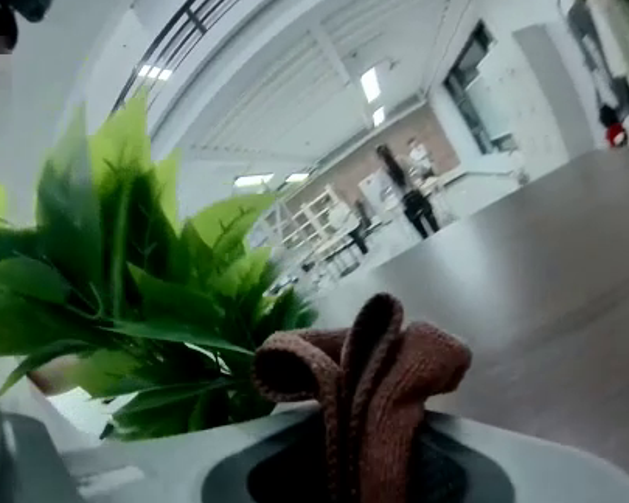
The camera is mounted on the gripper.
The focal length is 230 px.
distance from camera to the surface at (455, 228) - 0.47 m
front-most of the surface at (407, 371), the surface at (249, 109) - The surface at (407, 371)
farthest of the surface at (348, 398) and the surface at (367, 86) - The surface at (367, 86)
